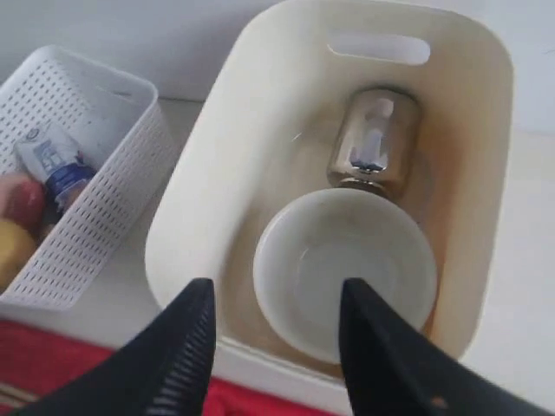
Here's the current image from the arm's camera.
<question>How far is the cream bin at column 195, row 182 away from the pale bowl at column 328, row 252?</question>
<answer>13.7 cm</answer>
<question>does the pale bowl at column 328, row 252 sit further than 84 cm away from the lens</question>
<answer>no</answer>
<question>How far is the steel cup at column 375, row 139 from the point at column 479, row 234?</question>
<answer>12.5 cm</answer>
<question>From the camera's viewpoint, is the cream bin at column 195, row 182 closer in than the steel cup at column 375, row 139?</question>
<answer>yes</answer>
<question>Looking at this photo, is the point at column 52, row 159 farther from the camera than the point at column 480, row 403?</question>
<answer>yes</answer>
